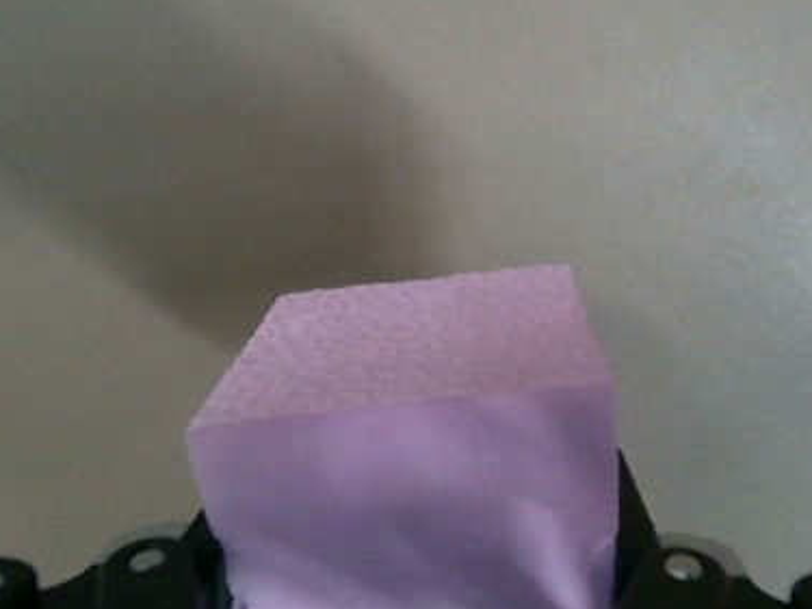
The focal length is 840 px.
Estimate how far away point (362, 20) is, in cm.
21.7
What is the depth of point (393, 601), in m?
0.12
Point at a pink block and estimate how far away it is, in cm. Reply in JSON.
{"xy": [403, 449], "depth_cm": 11.3}
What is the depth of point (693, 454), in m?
0.26
